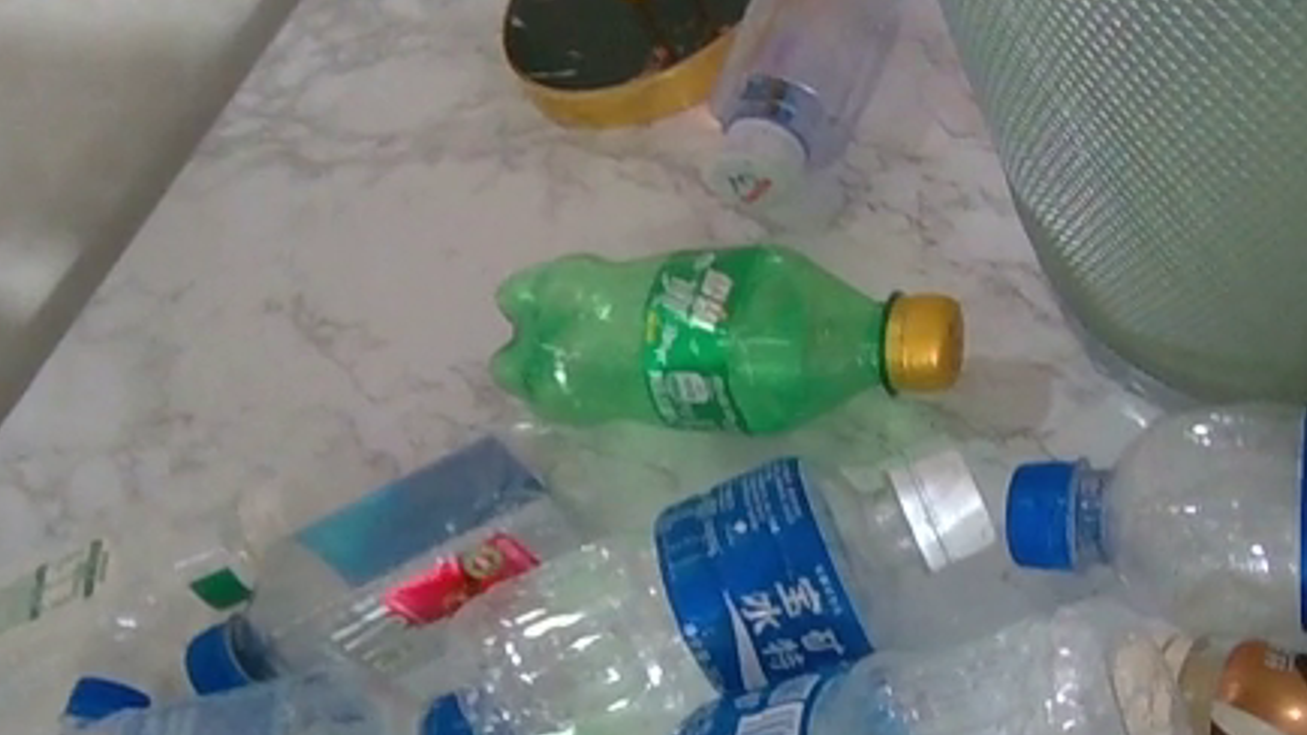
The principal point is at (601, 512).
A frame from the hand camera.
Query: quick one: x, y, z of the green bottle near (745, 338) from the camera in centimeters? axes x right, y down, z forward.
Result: [4.5, -5.4, 36.9]
